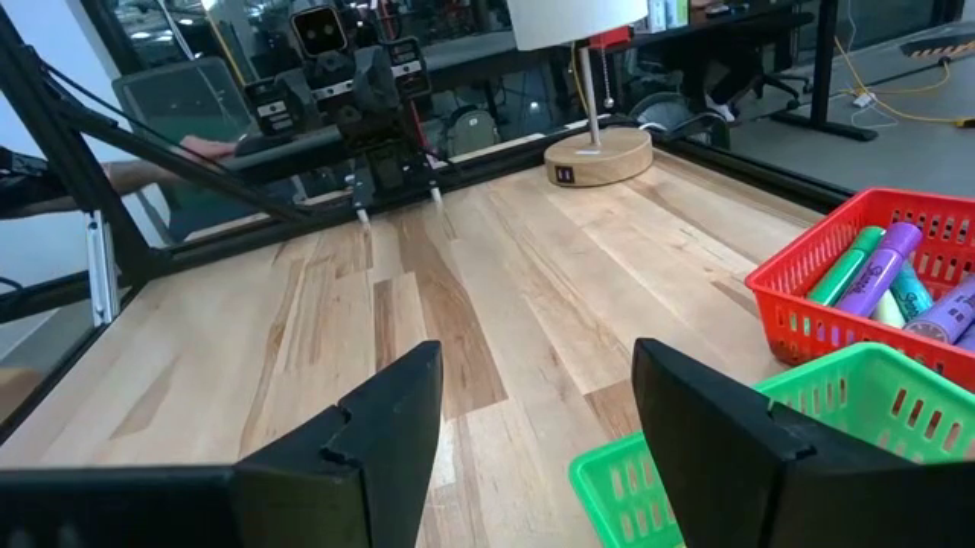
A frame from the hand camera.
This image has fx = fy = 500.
### L/R offset to the green marker at pixel [827, 291] from the tips?
A) left 19.0 cm B) right 19.0 cm
B) right 19.0 cm

### How far ahead, along the approach direction, is the green marker at pixel [827, 291] from the gripper fingers?
A) 31.4 cm B) 18.2 cm C) 10.6 cm D) 54.2 cm
B) 18.2 cm

### What 3D move, in the hand's own frame, puts the fingertips on the green tray at pixel [864, 388]?
A) left 15.3 cm; down 7.0 cm; forward 9.2 cm B) right 15.3 cm; down 7.0 cm; forward 9.2 cm C) left 15.3 cm; up 7.0 cm; forward 9.2 cm D) right 15.3 cm; up 7.0 cm; forward 9.2 cm
B) right 15.3 cm; down 7.0 cm; forward 9.2 cm

### How far must the fingertips go to be at the purple marker at pixel [902, 238]?
A) 31.1 cm B) 56.0 cm
A) 31.1 cm

### In the approach direction, what's the distance between the fingertips and the red tray at pixel [811, 329]?
A) 14.2 cm B) 9.9 cm
A) 14.2 cm

### How far do I shift left or right to line up with the red tray at pixel [811, 329]?
A) left 15.7 cm B) right 15.7 cm
B) right 15.7 cm

